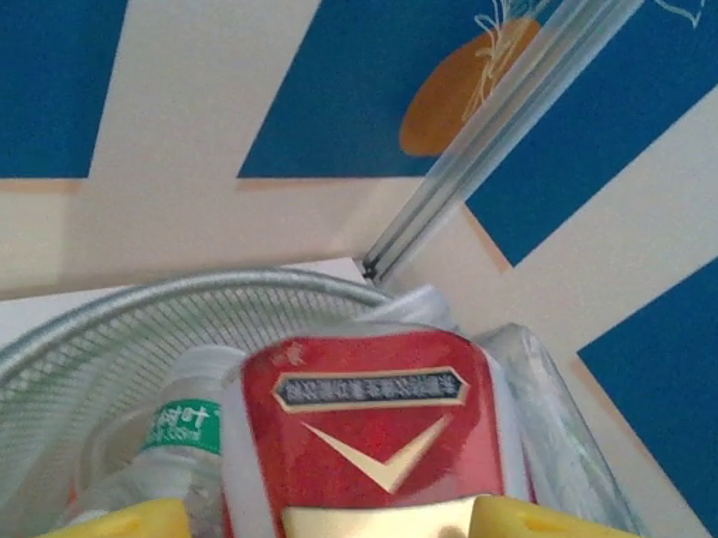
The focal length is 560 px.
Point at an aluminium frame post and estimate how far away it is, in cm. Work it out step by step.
Position in the image: (503, 136)
Opposite edges: (485, 102), (523, 136)
Apparent span = √((523 − 485)² + (136 − 102)²) = 51 px
Physical span ≈ 5.3 cm
Distance = focal length × physical span ÷ apparent span = 560 × 5.3 ÷ 51 = 58.2 cm
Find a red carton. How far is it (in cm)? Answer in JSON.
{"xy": [362, 418], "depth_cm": 10.4}
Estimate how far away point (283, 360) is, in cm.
11.3
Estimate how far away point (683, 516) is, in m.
0.512
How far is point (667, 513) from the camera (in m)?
0.521
